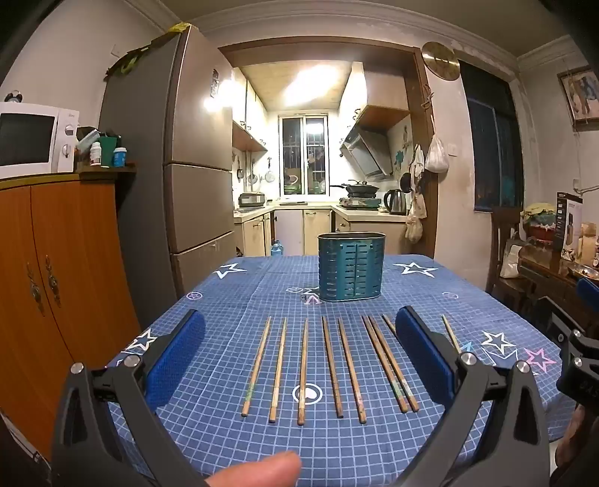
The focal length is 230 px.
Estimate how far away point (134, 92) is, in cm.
66.5
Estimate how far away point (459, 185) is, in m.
1.28
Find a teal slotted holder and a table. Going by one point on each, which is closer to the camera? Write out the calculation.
Teal slotted holder: pixel (351, 267), depth ≈ 47.4 cm
Table: pixel (225, 431), depth ≈ 17.6 cm
Compare the depths: 17.6 < 47.4
Closer: table
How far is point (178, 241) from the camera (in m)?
0.80
